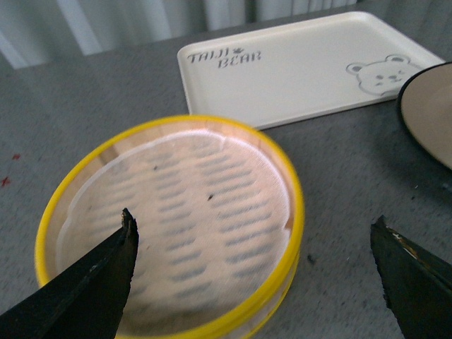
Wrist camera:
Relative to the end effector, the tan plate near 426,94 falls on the right.
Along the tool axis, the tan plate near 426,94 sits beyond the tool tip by 0.256 m.
